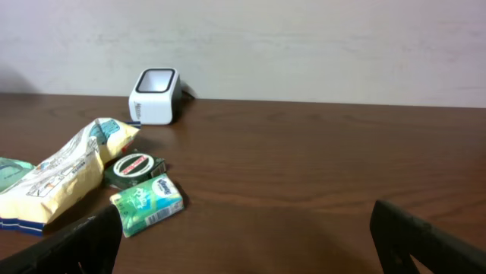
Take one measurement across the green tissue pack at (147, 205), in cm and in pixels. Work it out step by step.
Physical size ~ 5.3 cm
Opposite edges: (137, 184), (156, 222)
Apparent size = sqrt((156 - 137)**2 + (222 - 184)**2) = 42 px
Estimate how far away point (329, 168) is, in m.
0.378
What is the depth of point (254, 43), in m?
0.540
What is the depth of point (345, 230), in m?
0.280
